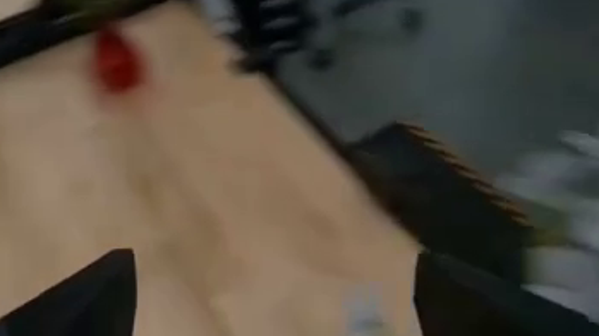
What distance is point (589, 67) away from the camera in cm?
201.2

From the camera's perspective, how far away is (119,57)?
25.46 inches

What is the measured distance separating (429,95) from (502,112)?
0.754 ft

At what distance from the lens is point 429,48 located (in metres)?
2.06

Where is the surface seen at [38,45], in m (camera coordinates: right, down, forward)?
(-0.350, -0.165, 0.711)

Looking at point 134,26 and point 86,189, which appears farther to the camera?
point 134,26

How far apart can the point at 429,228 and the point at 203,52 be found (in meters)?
0.37

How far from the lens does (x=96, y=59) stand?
2.118 ft

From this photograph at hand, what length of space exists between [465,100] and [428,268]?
6.169 ft

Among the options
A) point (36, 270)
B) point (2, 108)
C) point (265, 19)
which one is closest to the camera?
point (36, 270)

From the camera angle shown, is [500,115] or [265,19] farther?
[500,115]

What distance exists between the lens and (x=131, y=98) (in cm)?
66.4

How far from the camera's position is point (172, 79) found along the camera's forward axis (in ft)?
2.25

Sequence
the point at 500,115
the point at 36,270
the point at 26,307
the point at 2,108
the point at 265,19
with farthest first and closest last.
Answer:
the point at 500,115 → the point at 265,19 → the point at 2,108 → the point at 36,270 → the point at 26,307

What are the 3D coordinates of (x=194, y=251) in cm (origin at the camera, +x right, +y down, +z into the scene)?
(-10.4, 8.2, 53.5)

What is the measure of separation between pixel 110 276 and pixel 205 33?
2.275ft

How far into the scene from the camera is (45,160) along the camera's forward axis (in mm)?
600

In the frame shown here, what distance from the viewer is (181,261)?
528mm

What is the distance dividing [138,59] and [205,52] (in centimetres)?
9.2

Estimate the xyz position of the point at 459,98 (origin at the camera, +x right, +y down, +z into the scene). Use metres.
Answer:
(0.517, -0.228, 1.907)

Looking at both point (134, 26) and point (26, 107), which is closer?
point (26, 107)

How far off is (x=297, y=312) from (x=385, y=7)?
1888 millimetres

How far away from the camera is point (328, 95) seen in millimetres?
1904
